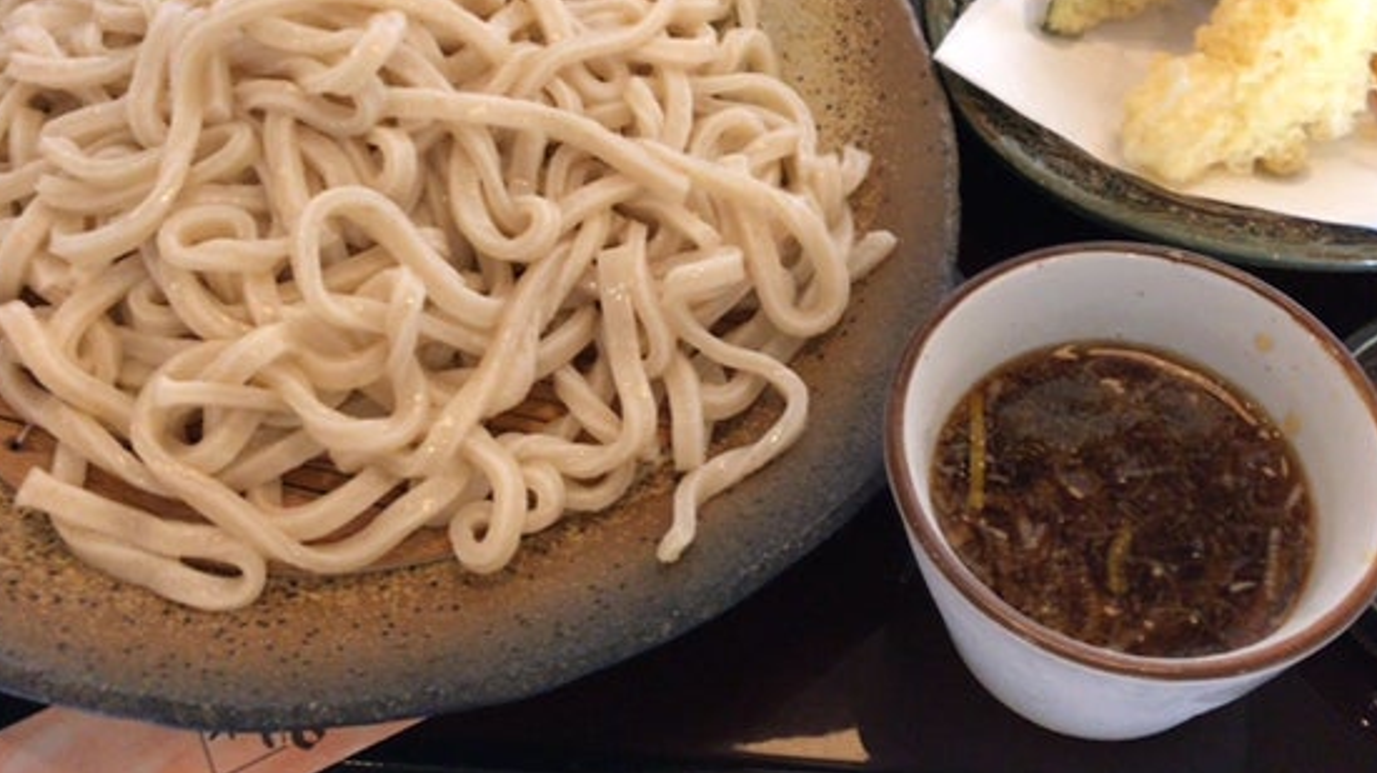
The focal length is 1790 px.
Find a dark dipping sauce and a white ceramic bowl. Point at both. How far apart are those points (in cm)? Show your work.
Dark dipping sauce: pixel (1127, 499), depth ≈ 32.8 cm
White ceramic bowl: pixel (1215, 343), depth ≈ 33.5 cm
Gap across the image ≈ 3.3 cm
Depth gap = 33.5 - 32.8 = 0.7 cm
Distance = √(gap across the image² + depth gap²) = √(3.3² + 0.7²) = 3.4 cm
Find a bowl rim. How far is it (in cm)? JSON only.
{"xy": [1110, 656], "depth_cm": 28.5}
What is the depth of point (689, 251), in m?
0.39
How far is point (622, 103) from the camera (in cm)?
40.3
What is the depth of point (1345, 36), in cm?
41.7
